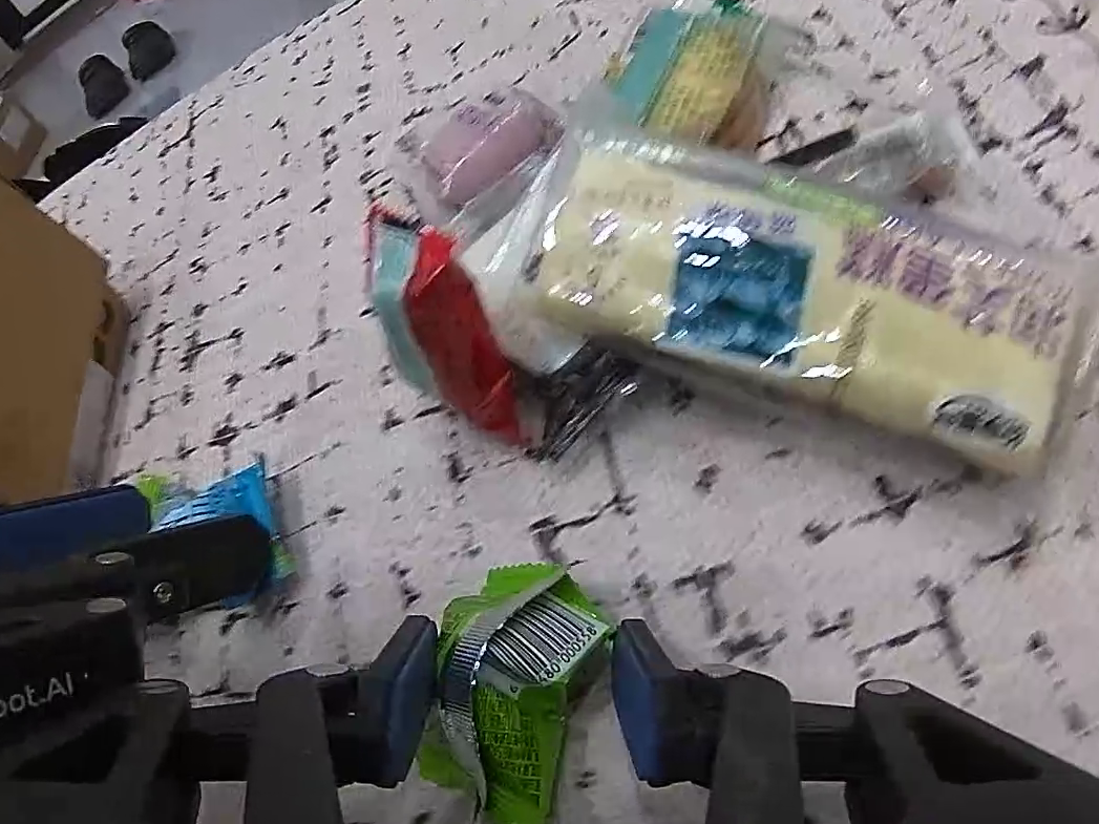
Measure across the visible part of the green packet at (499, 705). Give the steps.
Actual span: about 4.6 cm
Endpoints: (470, 791), (548, 564)
Span in the image = sqrt((548 - 470)^2 + (791 - 564)^2) = 240 px
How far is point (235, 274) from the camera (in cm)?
28.4
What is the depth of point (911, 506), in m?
0.159
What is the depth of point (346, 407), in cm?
23.0
